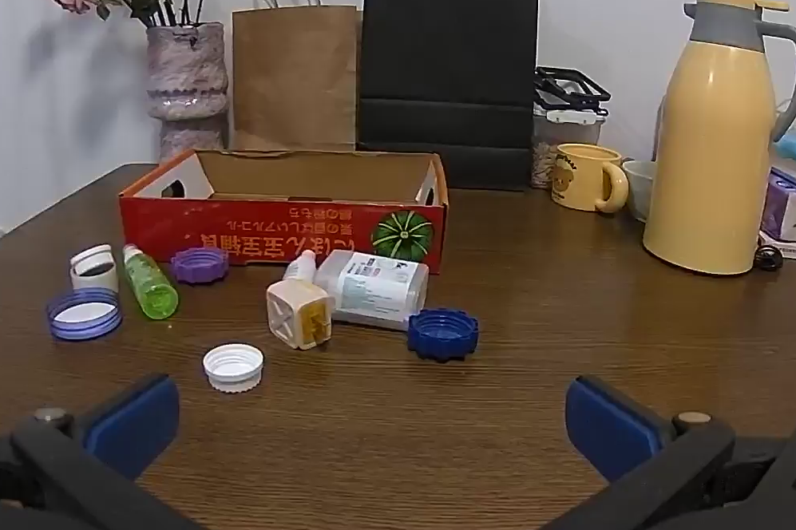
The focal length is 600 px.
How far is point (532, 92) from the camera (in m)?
0.816
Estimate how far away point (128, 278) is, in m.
0.551
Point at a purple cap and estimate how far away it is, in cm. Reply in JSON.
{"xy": [197, 266], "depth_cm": 52.6}
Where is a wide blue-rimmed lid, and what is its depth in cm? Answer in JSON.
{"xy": [86, 312], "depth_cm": 46.6}
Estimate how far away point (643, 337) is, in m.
0.459
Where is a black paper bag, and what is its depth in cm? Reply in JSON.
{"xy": [445, 38], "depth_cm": 81.0}
